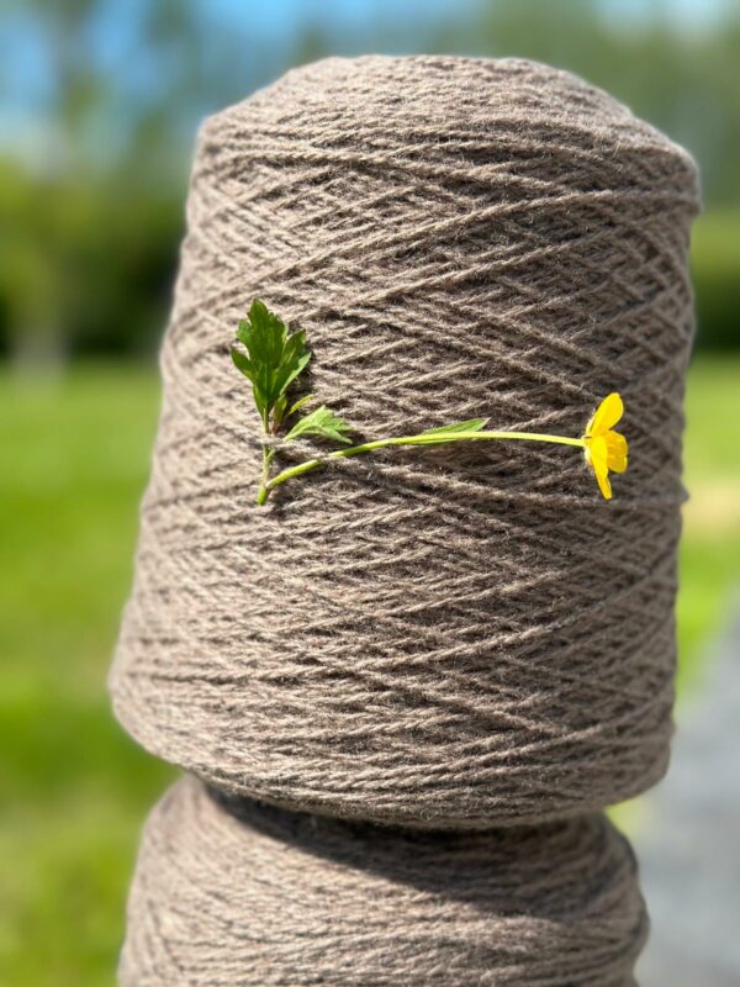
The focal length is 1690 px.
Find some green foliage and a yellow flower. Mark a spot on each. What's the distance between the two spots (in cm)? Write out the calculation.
Green foliage: at (269, 360), depth ~ 36.8 cm
Yellow flower: at (606, 443), depth ~ 36.5 cm
Offset in the image plane ~ 7.5 cm
Depth offset = 36.8 - 36.5 = 0.3 cm
Straight-line distance = sqrt(offset in the image plane**2 + depth offset**2) = sqrt(7.5**2 + 0.3**2) = 7.5 cm
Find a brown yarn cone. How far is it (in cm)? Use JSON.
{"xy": [426, 544], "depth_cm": 37.2}
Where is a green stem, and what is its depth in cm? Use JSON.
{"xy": [407, 442], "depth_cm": 36.6}
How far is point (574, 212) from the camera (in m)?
0.376
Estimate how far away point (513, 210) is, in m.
0.370
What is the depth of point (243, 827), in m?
0.415
